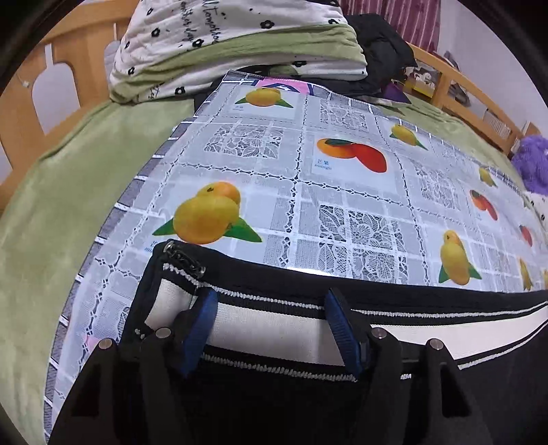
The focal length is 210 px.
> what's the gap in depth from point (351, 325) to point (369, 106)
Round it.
24 centimeters
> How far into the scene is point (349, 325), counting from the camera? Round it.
8 centimeters
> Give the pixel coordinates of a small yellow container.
I don't see a small yellow container.
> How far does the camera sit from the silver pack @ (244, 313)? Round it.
I don't see any silver pack in this image.
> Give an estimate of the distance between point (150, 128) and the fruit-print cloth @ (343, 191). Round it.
31 centimeters
